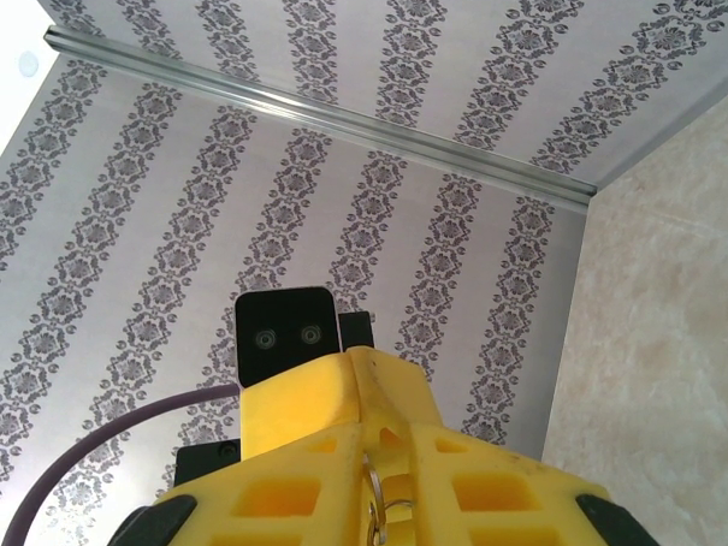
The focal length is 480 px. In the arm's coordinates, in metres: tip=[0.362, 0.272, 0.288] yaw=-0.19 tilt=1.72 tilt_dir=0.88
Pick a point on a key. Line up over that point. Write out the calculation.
Key: at (376, 502)
Spot straight below the gripper: right of the image
Gap right in the image ≈ -0.015 m
Gap up in the image ≈ 0.009 m
Image right, in the arm's axes = (cos(yaw), sin(yaw)) = (cos(-0.19), sin(-0.19)) = (0.982, -0.189)
Image up, in the arm's axes = (-sin(yaw), cos(yaw)) = (0.189, 0.982)
Move = gap right × image right + gap up × image up = -0.015 × (0.982, -0.189) + 0.009 × (0.189, 0.982) = (-0.013, 0.012) m
New position = tip + move = (0.362, 0.272) + (-0.013, 0.012) = (0.349, 0.284) m
Length of the move = √((-0.013)² + 0.012²) = 0.018 m
Lined up before moving (within 0.02 m)? 0.018 < 0.02, so yes
